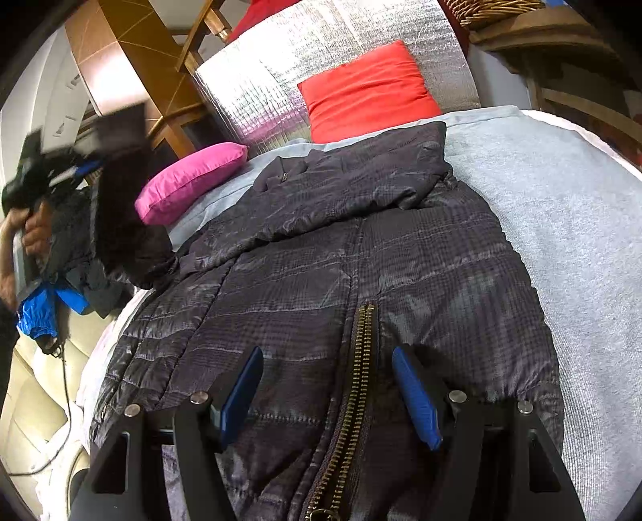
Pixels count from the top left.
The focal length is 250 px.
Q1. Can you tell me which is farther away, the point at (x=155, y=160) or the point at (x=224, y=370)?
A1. The point at (x=155, y=160)

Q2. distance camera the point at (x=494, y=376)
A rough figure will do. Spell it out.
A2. Seven centimetres

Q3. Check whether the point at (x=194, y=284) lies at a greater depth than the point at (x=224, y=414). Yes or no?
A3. Yes

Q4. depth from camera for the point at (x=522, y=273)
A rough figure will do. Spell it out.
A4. Nine centimetres

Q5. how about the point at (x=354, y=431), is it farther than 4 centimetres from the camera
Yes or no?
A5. Yes

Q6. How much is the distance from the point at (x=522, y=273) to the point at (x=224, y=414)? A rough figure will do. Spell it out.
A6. Fourteen centimetres

